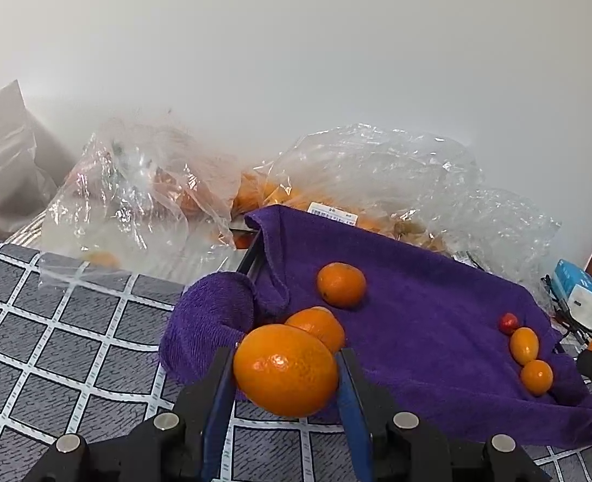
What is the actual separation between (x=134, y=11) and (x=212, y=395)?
523 mm

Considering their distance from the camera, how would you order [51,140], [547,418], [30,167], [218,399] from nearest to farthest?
[218,399]
[547,418]
[30,167]
[51,140]

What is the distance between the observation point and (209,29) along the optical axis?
386 millimetres

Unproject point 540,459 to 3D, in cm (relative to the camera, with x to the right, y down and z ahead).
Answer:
(19.1, 16.0, 16.2)

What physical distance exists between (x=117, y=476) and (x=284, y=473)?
111 millimetres

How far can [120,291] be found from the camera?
0.21 m

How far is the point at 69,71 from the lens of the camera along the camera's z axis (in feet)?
1.29

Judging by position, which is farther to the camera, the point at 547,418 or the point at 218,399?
the point at 547,418

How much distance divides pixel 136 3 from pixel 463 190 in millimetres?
550

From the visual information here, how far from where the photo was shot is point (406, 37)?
39.0cm

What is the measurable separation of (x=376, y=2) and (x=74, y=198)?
0.44 m

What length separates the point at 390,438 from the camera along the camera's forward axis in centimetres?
6.8

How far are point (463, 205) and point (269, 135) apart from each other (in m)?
0.28

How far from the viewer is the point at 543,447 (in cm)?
17.3

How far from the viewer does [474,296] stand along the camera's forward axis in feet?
1.12

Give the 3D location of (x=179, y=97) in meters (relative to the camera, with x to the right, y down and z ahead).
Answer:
(-0.162, -0.207, 0.424)

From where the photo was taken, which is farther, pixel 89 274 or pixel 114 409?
pixel 89 274

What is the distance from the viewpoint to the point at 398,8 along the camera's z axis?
372mm

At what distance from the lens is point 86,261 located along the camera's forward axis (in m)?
0.22

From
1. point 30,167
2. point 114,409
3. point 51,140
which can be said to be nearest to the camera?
point 114,409

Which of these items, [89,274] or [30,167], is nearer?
[89,274]

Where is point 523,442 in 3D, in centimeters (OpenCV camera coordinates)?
(17.5, 14.5, 17.4)

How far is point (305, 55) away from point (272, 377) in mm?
427
